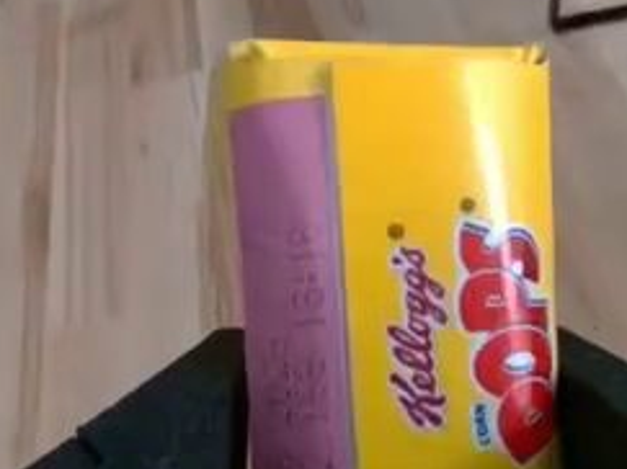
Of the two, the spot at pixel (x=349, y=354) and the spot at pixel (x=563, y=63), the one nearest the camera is the spot at pixel (x=349, y=354).
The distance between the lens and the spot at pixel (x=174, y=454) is 7 centimetres.
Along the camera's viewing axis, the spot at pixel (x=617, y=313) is 37 centimetres out.
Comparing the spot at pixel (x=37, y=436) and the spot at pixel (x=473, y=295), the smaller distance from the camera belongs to the spot at pixel (x=473, y=295).
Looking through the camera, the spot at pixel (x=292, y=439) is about 9 centimetres away.
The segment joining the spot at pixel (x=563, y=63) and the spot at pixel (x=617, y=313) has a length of 16 centimetres.
